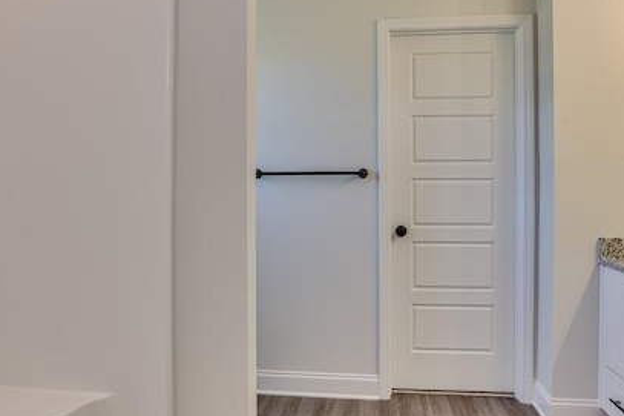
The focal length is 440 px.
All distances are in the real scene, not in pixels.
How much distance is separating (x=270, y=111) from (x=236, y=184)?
1.22 meters

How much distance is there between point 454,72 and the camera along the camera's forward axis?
95.4 inches

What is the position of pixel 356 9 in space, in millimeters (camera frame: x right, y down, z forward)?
(248, -1105, 2381)

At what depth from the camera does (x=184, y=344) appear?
140cm

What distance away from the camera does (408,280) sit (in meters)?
2.52

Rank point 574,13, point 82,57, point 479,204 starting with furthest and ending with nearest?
point 479,204 > point 574,13 > point 82,57

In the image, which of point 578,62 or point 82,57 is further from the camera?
point 578,62

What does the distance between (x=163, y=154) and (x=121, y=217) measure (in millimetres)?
233

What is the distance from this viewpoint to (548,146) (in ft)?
7.12

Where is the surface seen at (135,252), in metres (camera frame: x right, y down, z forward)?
(-0.54, 0.13, 1.36)

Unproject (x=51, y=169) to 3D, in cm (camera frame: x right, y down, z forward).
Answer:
(-82, -12, 138)

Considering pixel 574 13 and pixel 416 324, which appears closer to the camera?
pixel 574 13

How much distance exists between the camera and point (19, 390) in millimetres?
1408

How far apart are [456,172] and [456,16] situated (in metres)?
0.86

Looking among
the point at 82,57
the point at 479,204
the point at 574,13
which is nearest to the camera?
the point at 82,57

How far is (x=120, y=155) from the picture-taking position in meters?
1.35

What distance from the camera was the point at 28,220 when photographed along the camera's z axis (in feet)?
4.58

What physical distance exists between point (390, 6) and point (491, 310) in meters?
1.78

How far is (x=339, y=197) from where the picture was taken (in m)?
2.45

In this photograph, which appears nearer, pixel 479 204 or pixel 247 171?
pixel 247 171

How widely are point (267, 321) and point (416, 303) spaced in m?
0.85

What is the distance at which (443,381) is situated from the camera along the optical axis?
99.6 inches

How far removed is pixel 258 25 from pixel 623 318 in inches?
91.1
